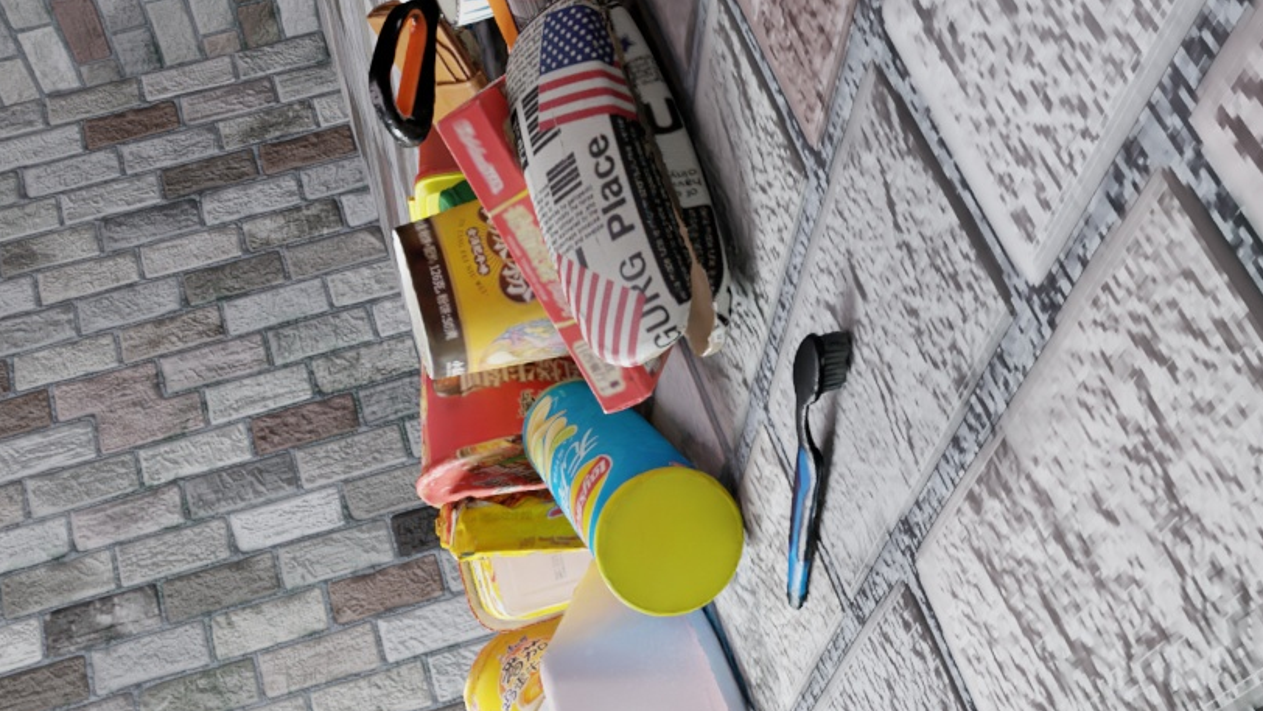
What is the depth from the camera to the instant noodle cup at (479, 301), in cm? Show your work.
Edges: (466, 202), (509, 367)
Real size across the view ≈ 10.1 cm
Size in pixels = √((509 - 466)² + (367 - 202)²) = 171 px
Focal length ≈ 1430 px
Distance = focal length · real size / size in pixels = 1430 · 10.1 / 171 = 84.5 cm
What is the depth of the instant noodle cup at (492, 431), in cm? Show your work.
Edges: (421, 377), (579, 377)
Real size across the view ≈ 10.5 cm
Size in pixels = 579 - 421 = 158 px
Distance = focal length · real size / size in pixels = 1430 · 10.5 / 158 = 95.0 cm
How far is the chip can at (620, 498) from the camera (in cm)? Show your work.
Edges: (561, 382), (703, 608)
Real size across the view ≈ 14.2 cm
Size in pixels = √((703 - 561)² + (608 - 382)²) = 267 px
Distance = focal length · real size / size in pixels = 1430 · 14.2 / 267 = 76.1 cm
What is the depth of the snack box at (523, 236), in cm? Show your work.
Edges: (467, 100), (635, 405)
Real size across the view ≈ 16.0 cm
Size in pixels = √((635 - 467)² + (405 - 100)²) = 348 px
Distance = focal length · real size / size in pixels = 1430 · 16.0 / 348 = 65.7 cm
